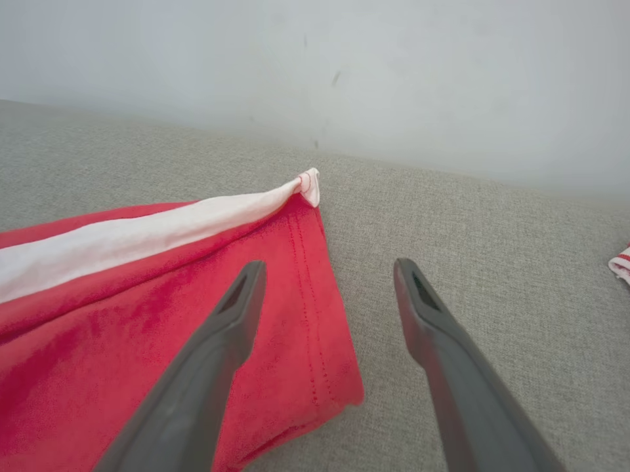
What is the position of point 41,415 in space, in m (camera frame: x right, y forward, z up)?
(-0.110, 0.127, -0.072)

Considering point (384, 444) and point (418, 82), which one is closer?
point (384, 444)

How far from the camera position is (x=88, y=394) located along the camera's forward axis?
0.132 metres

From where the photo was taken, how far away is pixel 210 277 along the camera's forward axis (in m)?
0.171

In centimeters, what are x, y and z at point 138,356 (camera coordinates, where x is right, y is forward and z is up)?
(-7.8, 14.3, -5.3)

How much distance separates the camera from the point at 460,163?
0.387 meters

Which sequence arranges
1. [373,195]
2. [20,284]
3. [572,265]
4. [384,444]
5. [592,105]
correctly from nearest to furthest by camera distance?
1. [384,444]
2. [20,284]
3. [572,265]
4. [373,195]
5. [592,105]

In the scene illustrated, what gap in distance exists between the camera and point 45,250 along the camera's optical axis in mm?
165

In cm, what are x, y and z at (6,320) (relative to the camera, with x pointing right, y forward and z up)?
(-13.8, 14.7, -3.8)

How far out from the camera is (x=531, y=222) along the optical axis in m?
0.217

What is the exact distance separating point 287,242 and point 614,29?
329 millimetres

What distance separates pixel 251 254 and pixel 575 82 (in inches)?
13.33

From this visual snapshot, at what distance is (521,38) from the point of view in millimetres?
284

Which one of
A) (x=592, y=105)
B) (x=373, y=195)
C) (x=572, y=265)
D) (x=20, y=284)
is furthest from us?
(x=592, y=105)

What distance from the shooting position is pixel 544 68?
29.2cm

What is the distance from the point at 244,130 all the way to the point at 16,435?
406mm

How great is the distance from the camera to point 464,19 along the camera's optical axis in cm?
29.1

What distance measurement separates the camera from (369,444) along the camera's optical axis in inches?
5.15

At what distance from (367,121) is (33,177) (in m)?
0.332

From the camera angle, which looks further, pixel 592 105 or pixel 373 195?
pixel 592 105

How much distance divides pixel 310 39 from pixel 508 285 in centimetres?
31.4

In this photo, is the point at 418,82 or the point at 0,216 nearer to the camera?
the point at 0,216

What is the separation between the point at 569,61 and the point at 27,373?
1.442ft
